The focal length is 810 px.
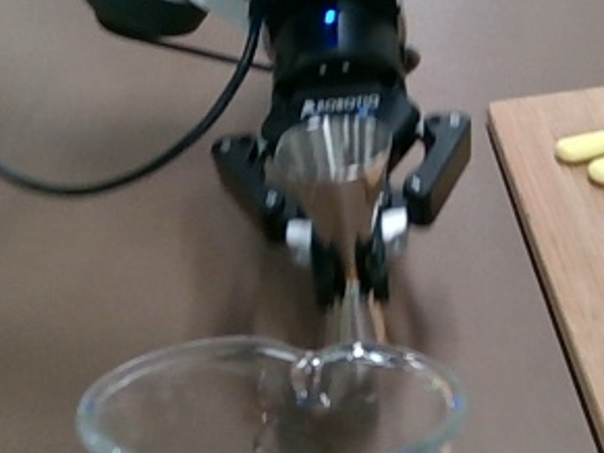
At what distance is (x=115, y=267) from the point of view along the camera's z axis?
20.63 inches

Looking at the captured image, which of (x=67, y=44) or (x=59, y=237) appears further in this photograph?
(x=67, y=44)

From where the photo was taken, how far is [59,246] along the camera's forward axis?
547 millimetres

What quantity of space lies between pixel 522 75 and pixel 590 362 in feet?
0.97

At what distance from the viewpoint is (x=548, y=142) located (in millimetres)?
521

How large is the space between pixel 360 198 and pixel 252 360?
18.8cm

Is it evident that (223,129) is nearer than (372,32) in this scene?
No

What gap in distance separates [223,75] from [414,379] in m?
0.57

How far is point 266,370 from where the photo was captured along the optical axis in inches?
5.92

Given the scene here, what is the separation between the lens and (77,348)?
0.48 meters

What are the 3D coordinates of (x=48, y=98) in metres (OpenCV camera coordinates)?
(-0.216, -0.110, 0.701)

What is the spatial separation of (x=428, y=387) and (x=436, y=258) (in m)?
0.34

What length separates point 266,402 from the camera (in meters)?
0.15

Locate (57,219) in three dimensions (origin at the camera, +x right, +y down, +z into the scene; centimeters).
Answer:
(-16.8, -0.6, 56.9)

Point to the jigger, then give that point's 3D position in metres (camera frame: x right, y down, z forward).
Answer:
(347, 235), at (0.020, 0.004, 0.344)

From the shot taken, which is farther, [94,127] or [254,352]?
[94,127]

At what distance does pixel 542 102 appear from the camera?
556 mm

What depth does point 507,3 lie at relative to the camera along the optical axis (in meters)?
0.71
